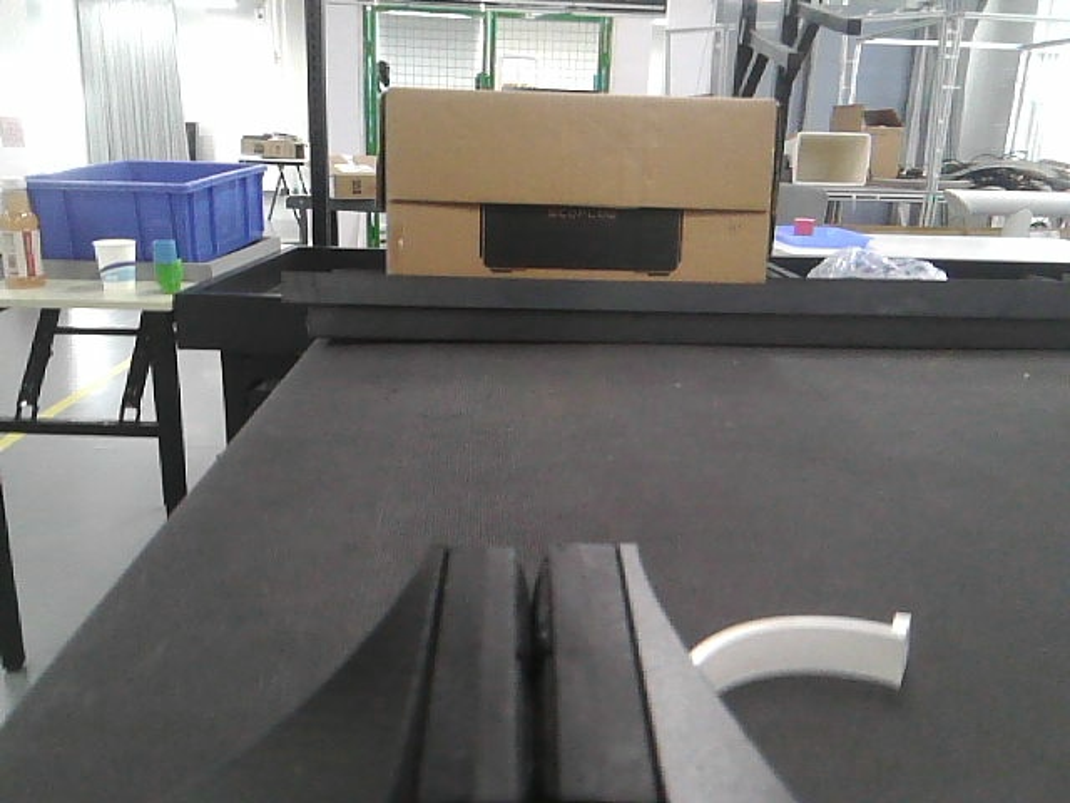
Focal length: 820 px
[INFO] the cardboard box near (525, 184) size along longest axis: 45.2 cm.
[INFO] the cardboard box near (525, 184) physical width: 21.5 cm.
[INFO] sensor-to-cardboard box near (525, 184) distance: 96.6 cm.
[INFO] point-to-point distance the white curved PVC pipe near (853, 648)–the bottle near (164, 251): 130.8 cm.
